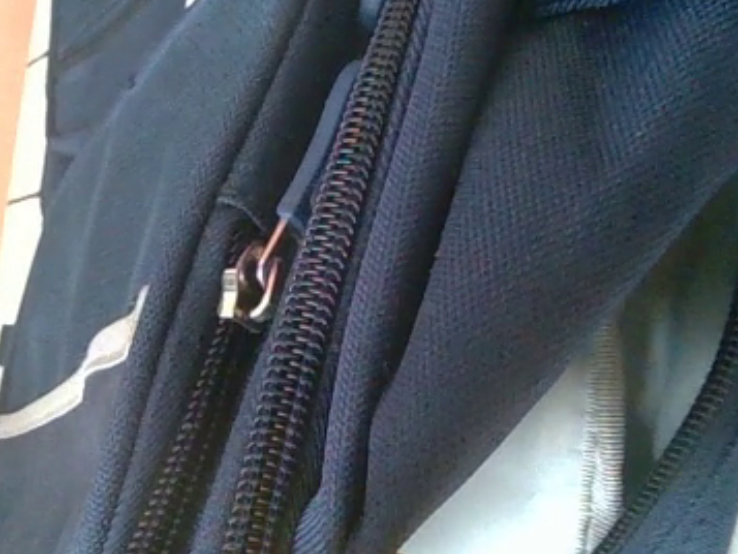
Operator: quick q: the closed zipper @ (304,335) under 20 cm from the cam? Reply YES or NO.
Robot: YES
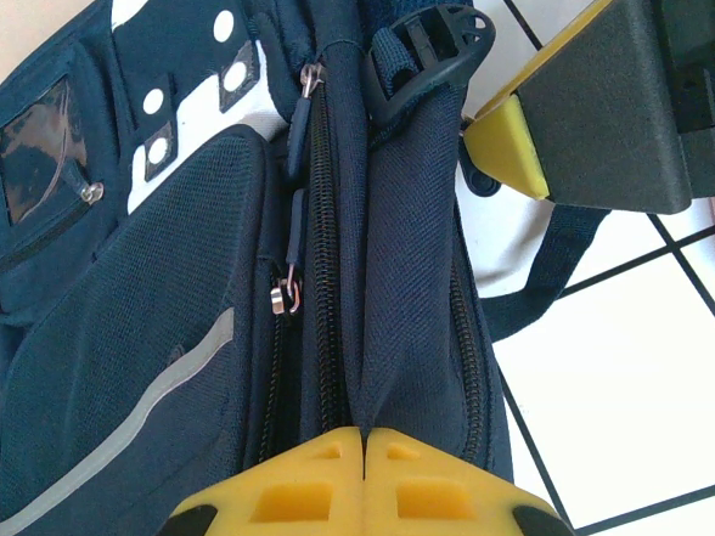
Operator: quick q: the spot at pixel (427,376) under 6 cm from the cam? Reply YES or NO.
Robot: NO
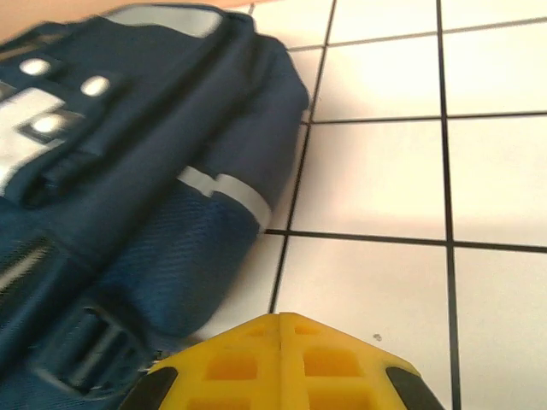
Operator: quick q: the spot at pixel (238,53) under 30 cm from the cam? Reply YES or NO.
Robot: YES
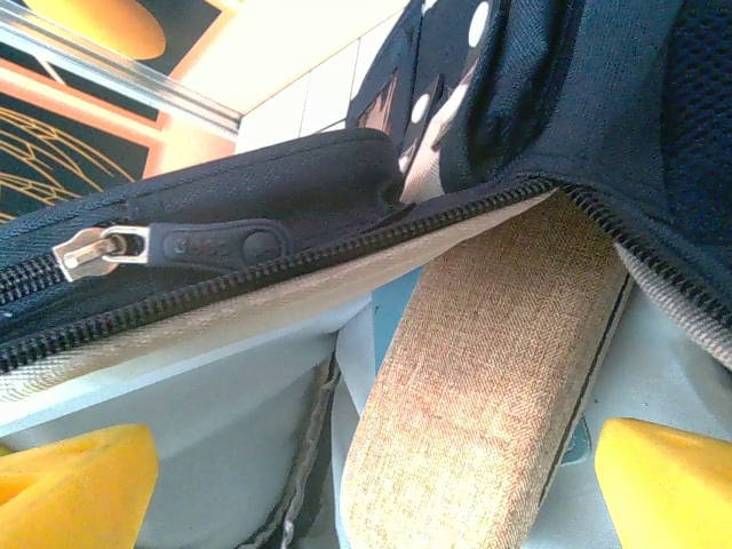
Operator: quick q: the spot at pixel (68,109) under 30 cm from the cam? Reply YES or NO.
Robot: NO
